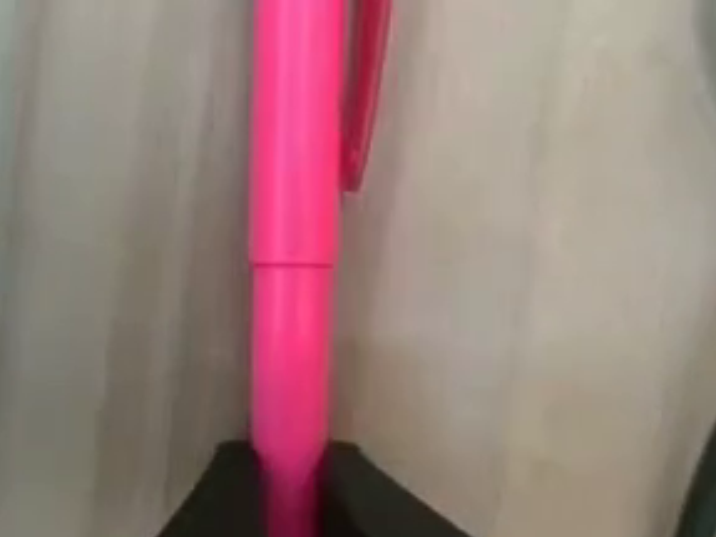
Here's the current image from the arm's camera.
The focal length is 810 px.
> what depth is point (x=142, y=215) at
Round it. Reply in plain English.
Depth: 0.10 m.
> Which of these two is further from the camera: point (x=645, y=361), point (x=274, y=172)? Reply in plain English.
Point (x=645, y=361) is more distant.
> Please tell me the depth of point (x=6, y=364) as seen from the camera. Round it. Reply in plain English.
Depth: 0.10 m.
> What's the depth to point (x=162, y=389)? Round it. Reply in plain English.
About 0.10 m.
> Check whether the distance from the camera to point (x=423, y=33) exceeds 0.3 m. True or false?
false
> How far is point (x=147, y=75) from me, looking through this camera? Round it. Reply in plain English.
It's roughly 0.10 m from the lens.
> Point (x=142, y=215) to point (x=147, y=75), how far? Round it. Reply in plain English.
0.02 m or so.
